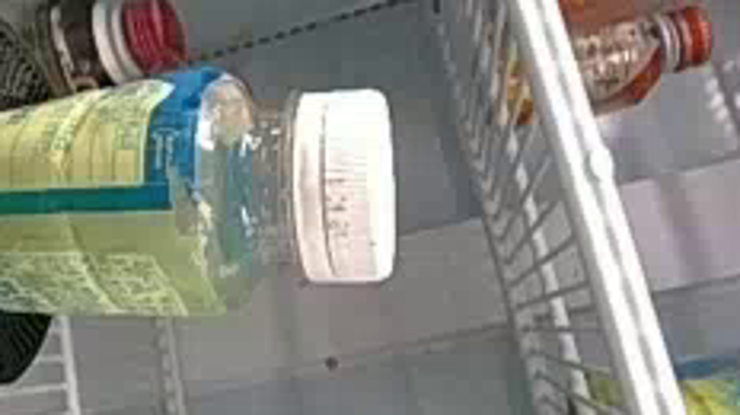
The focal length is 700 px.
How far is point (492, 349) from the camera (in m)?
0.536
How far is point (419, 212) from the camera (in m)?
0.570
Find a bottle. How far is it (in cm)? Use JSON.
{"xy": [106, 202], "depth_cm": 13.5}
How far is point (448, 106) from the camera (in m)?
0.576
